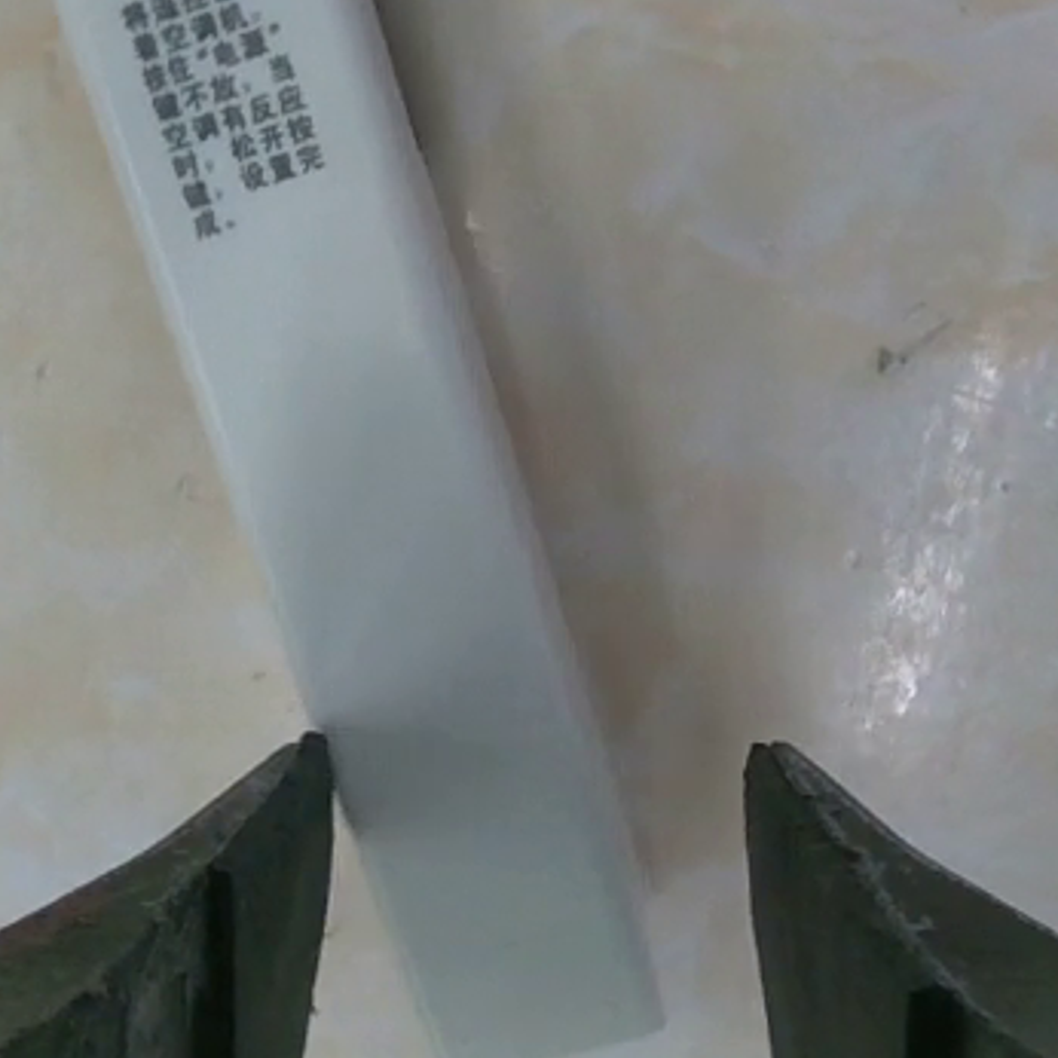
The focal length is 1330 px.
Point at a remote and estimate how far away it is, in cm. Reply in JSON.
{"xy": [331, 365], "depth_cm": 13.7}
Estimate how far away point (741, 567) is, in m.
0.166
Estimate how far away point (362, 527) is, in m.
0.140
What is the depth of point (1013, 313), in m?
0.158
